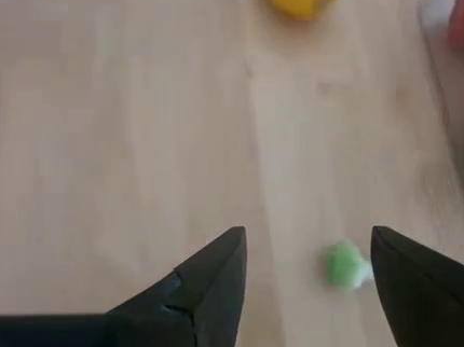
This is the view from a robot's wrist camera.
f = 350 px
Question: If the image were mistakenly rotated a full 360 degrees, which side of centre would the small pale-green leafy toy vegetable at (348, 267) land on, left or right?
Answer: Right

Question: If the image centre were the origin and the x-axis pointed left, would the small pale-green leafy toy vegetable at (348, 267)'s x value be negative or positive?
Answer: Negative

